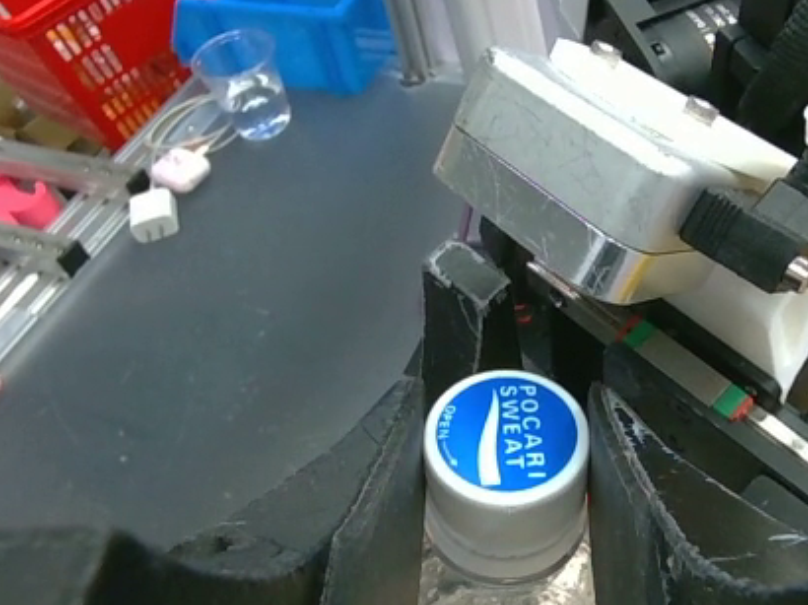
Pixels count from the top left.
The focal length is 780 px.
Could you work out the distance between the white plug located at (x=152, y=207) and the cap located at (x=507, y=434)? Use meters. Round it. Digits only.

0.75

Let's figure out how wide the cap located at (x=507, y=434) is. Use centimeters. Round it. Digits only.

2

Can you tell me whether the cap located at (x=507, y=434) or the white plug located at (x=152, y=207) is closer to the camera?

cap

